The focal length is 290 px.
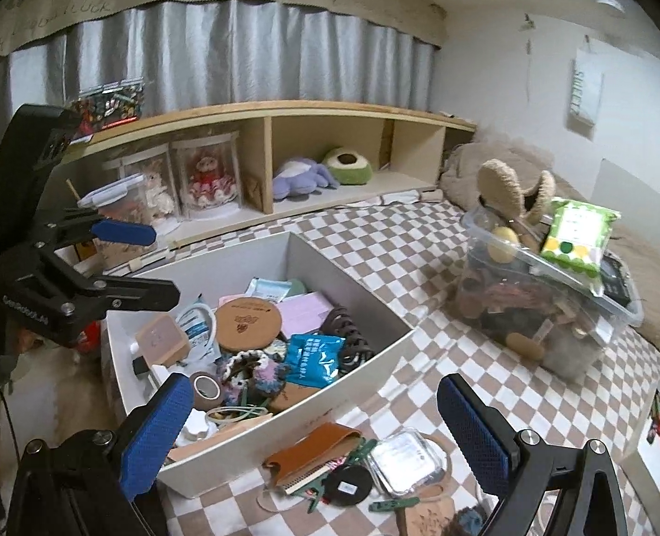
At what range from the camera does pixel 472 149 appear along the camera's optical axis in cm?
93.8

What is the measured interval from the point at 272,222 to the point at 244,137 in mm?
234

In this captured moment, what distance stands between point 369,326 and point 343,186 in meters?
0.65

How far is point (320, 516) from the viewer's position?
21.7cm

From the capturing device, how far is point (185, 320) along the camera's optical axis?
35.0cm

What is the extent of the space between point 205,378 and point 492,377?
427mm

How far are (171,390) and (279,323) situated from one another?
0.28 m

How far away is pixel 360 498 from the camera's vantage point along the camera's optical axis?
0.23m

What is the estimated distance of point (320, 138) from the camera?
0.95 m

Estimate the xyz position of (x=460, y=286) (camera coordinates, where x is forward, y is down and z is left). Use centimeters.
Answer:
(51.1, 3.1, -25.0)

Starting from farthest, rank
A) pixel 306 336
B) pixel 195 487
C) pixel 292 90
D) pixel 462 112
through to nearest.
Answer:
pixel 462 112 > pixel 292 90 > pixel 306 336 > pixel 195 487

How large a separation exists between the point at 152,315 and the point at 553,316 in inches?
25.31

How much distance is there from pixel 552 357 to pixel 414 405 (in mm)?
302

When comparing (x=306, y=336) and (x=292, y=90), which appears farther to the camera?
(x=292, y=90)

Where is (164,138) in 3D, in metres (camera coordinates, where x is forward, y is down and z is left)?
(0.552, -0.318, 0.385)

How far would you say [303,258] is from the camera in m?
0.46

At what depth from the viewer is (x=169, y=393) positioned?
8.2 cm

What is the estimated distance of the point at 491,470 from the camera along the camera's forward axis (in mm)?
59

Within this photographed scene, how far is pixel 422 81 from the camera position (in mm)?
1132

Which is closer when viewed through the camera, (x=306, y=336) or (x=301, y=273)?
(x=306, y=336)

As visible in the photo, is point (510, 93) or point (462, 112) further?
point (462, 112)

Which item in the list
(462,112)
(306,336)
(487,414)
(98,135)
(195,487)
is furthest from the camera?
(462,112)

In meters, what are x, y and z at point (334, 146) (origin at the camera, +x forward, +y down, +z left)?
(1.004, -0.454, -0.021)
